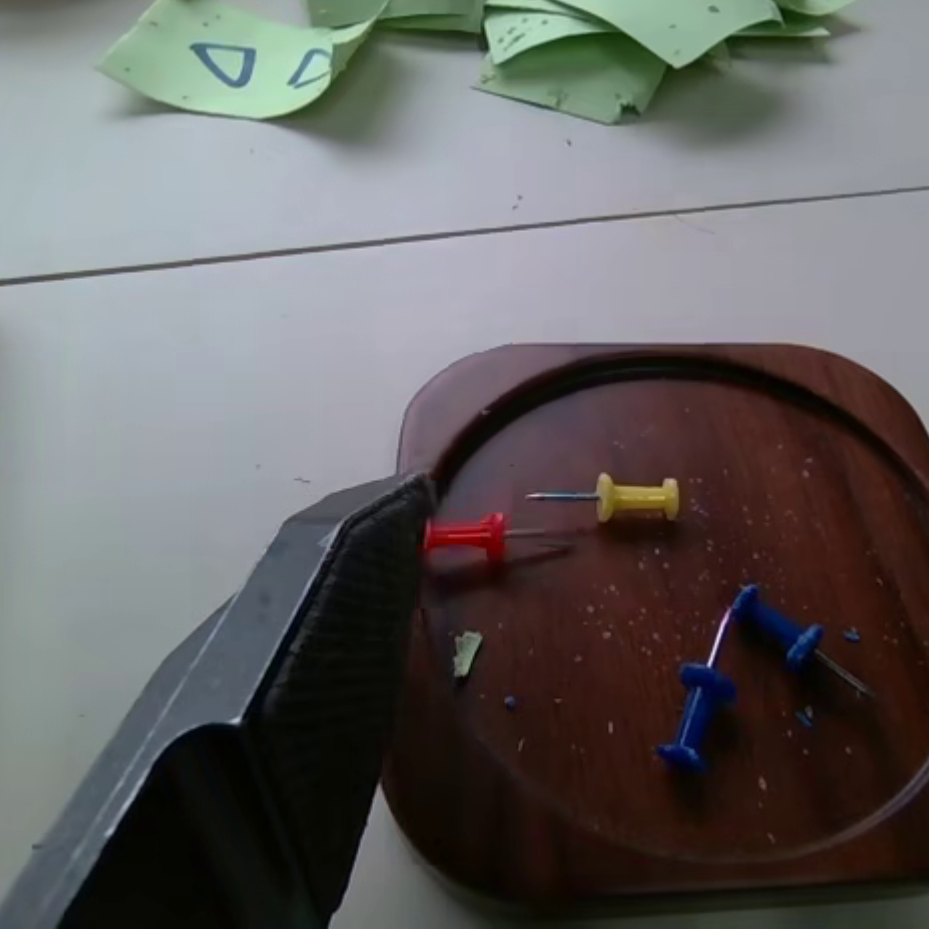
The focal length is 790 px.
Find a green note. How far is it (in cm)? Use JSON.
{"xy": [197, 53], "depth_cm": 23.3}
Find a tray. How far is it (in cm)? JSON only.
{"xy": [543, 803], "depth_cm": 10.9}
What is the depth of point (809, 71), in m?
0.279
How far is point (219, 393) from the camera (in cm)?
15.6
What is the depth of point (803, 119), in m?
0.257
